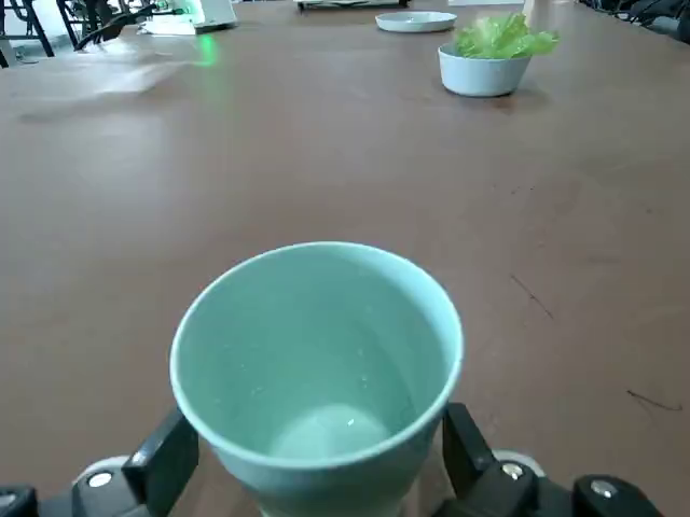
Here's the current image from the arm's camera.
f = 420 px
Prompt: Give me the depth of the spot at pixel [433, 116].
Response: 18.7 inches

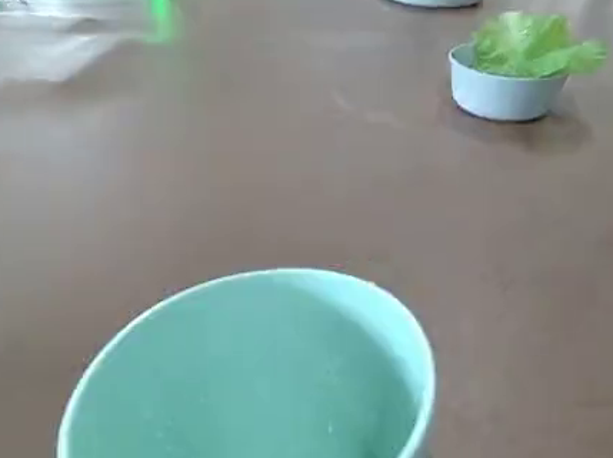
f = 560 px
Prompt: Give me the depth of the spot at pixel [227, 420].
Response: 5.8 inches

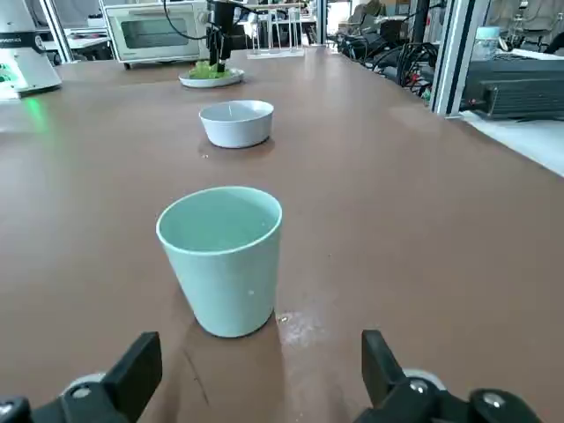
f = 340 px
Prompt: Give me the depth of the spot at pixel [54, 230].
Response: 14.0 inches

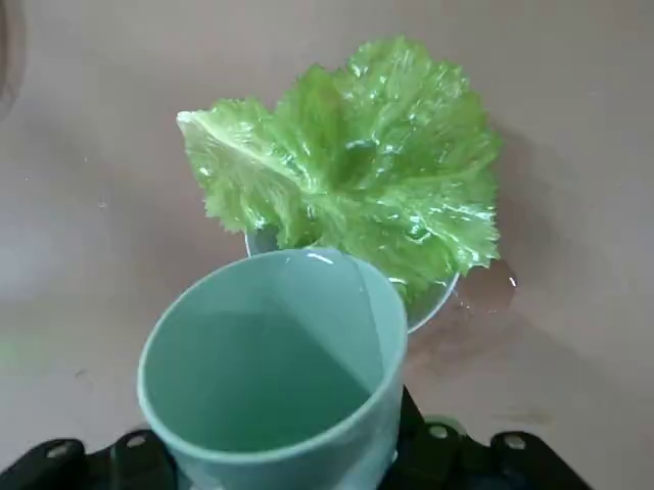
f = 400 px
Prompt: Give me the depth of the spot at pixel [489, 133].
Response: 6.2 inches

